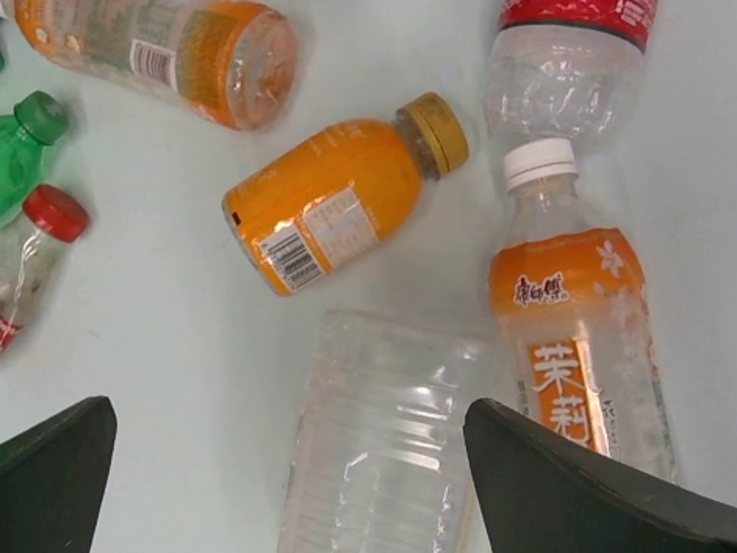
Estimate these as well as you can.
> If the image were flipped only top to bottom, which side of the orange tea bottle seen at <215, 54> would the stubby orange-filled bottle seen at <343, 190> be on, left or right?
right
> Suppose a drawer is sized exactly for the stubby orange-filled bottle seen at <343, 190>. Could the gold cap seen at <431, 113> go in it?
yes
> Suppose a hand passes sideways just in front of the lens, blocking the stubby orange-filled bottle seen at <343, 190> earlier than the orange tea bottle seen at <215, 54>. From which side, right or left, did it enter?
right
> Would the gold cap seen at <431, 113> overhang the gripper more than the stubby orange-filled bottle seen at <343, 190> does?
no
